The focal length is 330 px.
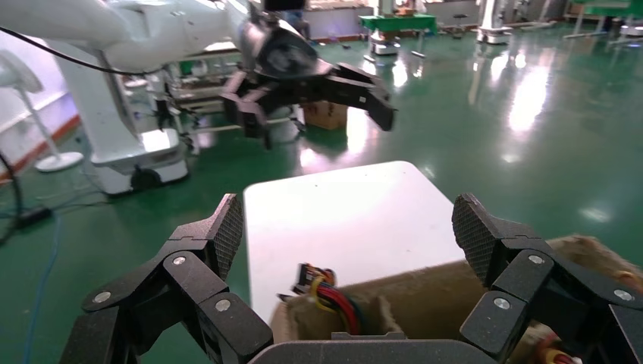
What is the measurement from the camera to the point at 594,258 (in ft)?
1.300

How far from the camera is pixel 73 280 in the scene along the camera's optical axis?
1.642 m

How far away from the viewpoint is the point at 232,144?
112.59 inches

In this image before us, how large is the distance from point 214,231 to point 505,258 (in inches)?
3.90

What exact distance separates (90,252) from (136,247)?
25.1cm

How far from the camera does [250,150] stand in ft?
9.010

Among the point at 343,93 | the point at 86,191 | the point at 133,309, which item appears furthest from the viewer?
the point at 86,191

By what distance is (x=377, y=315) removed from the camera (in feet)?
1.222

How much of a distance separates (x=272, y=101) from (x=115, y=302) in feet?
0.817

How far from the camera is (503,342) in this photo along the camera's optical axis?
6.9 cm

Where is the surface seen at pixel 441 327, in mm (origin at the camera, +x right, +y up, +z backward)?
(147, -177, -411)

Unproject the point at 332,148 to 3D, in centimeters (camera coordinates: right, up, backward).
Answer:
(7.2, 30.5, -269.4)

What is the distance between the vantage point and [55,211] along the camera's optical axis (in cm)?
213.1

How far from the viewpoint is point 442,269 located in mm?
388

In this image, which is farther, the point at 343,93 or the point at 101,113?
the point at 101,113

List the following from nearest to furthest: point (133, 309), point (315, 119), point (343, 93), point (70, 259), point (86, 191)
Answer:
point (133, 309), point (343, 93), point (70, 259), point (86, 191), point (315, 119)

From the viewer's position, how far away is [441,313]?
0.403 m

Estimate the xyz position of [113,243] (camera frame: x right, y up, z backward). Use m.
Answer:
(-1.186, -0.328, -1.851)

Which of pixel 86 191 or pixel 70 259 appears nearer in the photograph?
pixel 70 259

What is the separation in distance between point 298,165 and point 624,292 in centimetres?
242.4

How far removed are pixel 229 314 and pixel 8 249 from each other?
2.506m

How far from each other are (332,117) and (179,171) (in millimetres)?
1359

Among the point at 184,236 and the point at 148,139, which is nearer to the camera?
the point at 184,236
